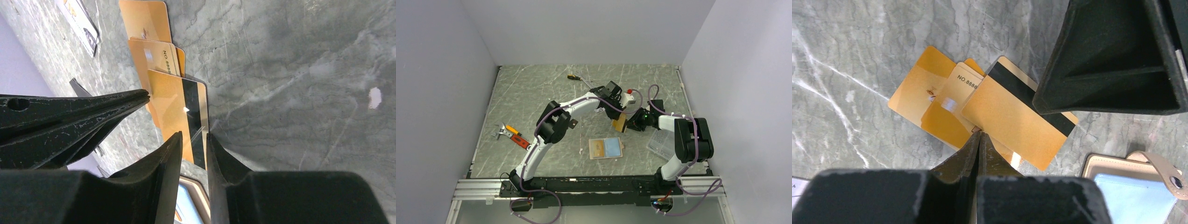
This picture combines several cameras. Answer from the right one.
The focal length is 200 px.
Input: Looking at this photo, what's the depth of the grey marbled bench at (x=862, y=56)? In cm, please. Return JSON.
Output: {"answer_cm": 13.6}
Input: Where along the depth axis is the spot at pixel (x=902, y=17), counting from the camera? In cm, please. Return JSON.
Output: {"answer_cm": 13.5}
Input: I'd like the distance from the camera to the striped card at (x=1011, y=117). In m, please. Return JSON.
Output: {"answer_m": 0.160}
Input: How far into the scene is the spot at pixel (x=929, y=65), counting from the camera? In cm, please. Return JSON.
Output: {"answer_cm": 14.3}
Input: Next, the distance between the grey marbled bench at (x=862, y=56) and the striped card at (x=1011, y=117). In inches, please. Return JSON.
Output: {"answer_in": 4.5}
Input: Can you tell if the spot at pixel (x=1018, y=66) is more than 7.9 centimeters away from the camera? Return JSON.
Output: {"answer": true}
